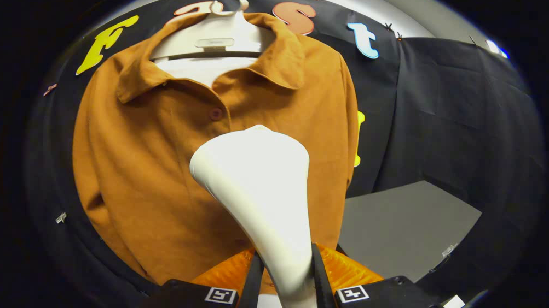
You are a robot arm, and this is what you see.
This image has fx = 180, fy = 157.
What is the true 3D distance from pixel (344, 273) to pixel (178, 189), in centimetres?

18 centimetres

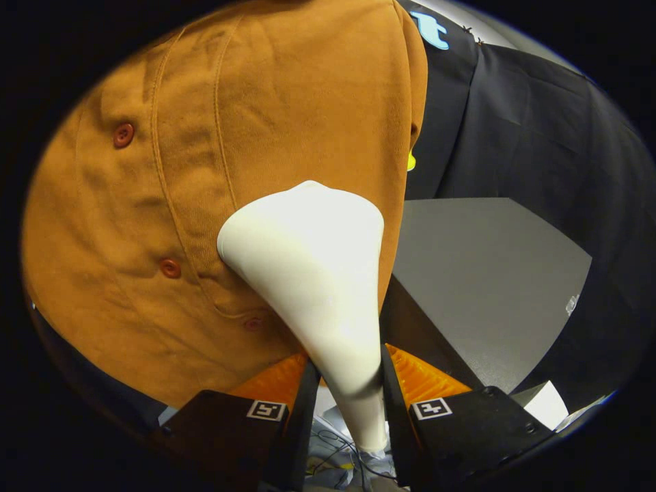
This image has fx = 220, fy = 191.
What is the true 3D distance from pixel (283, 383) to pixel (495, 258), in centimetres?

29 centimetres

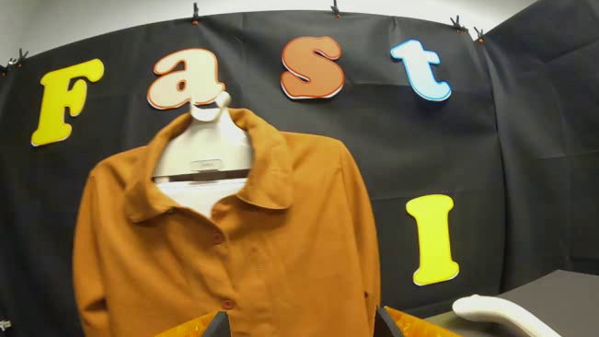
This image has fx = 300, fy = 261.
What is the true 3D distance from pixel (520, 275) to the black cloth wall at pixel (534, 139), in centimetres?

60 centimetres

